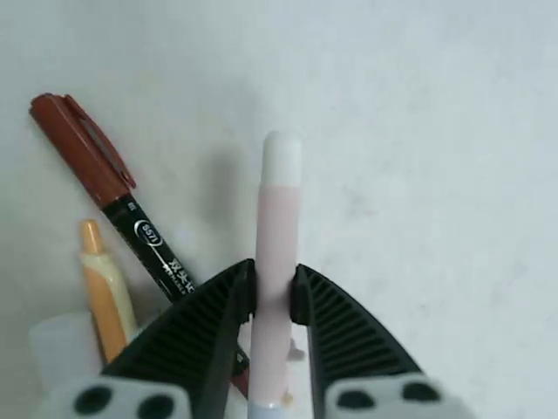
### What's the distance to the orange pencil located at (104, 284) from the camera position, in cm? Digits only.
14.0

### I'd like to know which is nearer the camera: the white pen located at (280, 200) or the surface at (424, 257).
white pen located at (280, 200)

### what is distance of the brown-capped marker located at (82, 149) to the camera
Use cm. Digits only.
13.2

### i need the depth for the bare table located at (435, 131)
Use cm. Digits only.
14.5

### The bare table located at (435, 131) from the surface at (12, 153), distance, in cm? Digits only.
15.1

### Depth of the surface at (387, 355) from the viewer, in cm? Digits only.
8.8

